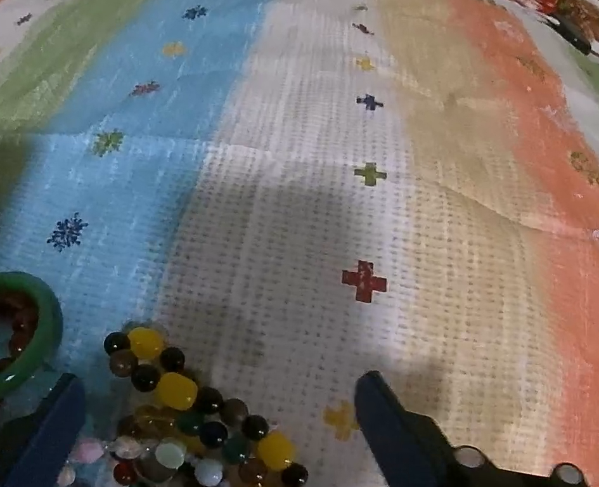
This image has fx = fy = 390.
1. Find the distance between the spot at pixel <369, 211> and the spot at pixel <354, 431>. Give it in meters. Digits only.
0.101
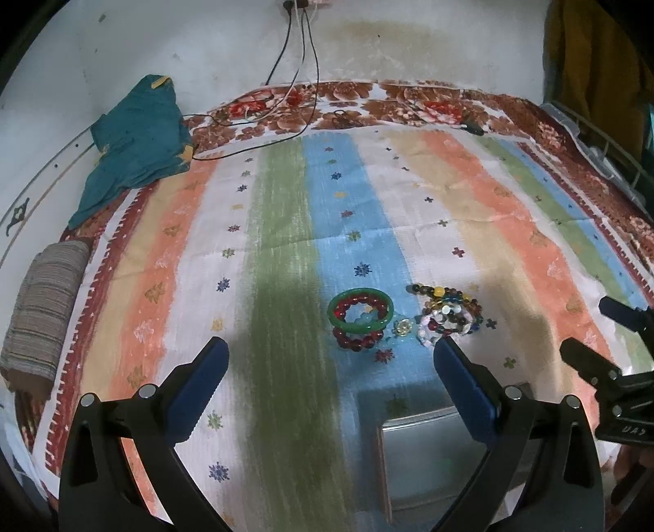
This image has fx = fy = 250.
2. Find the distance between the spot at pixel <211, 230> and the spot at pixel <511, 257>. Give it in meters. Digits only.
0.494
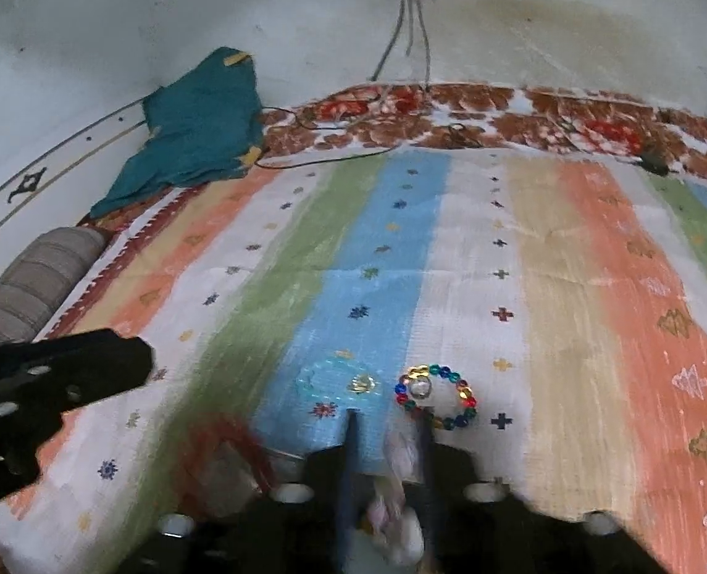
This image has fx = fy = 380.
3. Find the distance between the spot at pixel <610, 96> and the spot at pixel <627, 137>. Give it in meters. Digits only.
0.212
